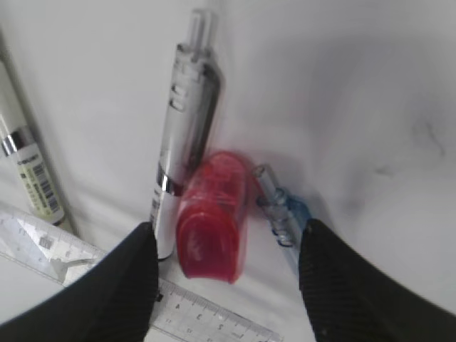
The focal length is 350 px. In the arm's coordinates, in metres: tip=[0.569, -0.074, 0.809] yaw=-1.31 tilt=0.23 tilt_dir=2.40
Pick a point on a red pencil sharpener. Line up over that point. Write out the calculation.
Red pencil sharpener: at (211, 217)
Where the gripper would land: (226, 230)
Gap right in the picture ~ -0.002 m
Gap up in the picture ~ 0.019 m
Picture right, in the arm's axes = (cos(yaw), sin(yaw)) = (cos(-1.31), sin(-1.31)) = (0.258, -0.966)
Picture up, in the arm's axes = (-sin(yaw), cos(yaw)) = (0.966, 0.258)
Move = gap right * picture right + gap up * picture up = -0.002 * (0.258, -0.966) + 0.019 * (0.966, 0.258) = (0.018, 0.007) m
Target = tip + move = (0.569, -0.074) + (0.018, 0.007) = (0.587, -0.067) m
Distance to move = sqrt(0.018**2 + 0.007**2) = 0.019 m
Lined up already (within 0.02 m)? 0.019 < 0.02, so yes
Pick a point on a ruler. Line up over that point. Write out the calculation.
Ruler: at (178, 313)
Where the gripper would land: (226, 230)
Gap right in the picture ~ -0.020 m
Gap up in the picture ~ -0.049 m
Picture right, in the arm's axes = (cos(yaw), sin(yaw)) = (cos(-1.31), sin(-1.31)) = (0.258, -0.966)
Picture up, in the arm's axes = (-sin(yaw), cos(yaw)) = (0.966, 0.258)
Move = gap right * picture right + gap up * picture up = -0.020 * (0.258, -0.966) + (-0.049) * (0.966, 0.258) = (-0.052, 0.007) m
Target = tip + move = (0.569, -0.074) + (-0.052, 0.007) = (0.517, -0.067) m
Distance to move = sqrt((-0.052)**2 + 0.007**2) = 0.052 m
Lined up already (within 0.02 m)? 0.052 >= 0.02, so no
